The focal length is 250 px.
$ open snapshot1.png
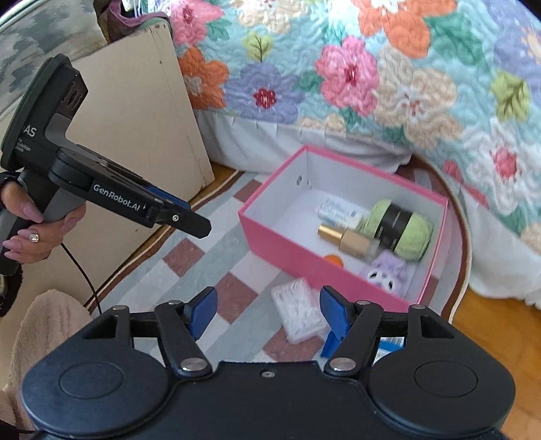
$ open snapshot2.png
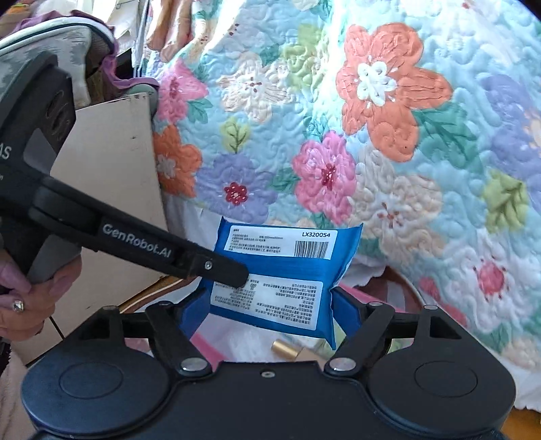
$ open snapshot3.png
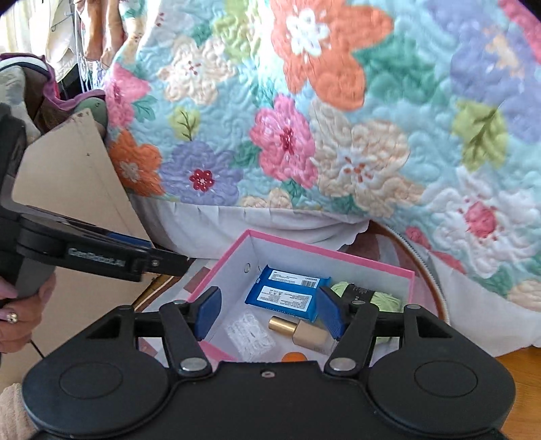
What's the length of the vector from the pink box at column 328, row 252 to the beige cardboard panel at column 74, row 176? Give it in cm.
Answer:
approximately 43.1 cm
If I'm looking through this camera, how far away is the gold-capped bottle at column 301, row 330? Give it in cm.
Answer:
approximately 36.1 cm
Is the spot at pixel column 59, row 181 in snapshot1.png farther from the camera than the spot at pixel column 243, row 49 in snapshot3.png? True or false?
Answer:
false
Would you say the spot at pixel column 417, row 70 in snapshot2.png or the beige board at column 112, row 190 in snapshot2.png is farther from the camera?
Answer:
the beige board at column 112, row 190 in snapshot2.png
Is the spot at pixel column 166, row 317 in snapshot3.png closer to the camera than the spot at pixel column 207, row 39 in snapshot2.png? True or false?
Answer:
true
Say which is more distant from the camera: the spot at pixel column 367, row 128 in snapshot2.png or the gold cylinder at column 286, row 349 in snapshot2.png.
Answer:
the gold cylinder at column 286, row 349 in snapshot2.png
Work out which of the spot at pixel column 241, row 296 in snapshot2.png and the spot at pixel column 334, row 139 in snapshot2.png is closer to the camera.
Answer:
the spot at pixel column 241, row 296 in snapshot2.png
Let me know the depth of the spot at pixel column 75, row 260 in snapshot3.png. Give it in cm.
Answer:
approximately 10.8 cm
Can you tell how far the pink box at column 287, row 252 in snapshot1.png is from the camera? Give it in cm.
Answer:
approximately 36.1 cm
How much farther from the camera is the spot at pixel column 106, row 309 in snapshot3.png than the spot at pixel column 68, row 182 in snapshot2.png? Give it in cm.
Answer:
12.8 cm
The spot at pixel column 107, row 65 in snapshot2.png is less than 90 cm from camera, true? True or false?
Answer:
true
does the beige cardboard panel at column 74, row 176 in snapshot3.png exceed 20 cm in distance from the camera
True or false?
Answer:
true
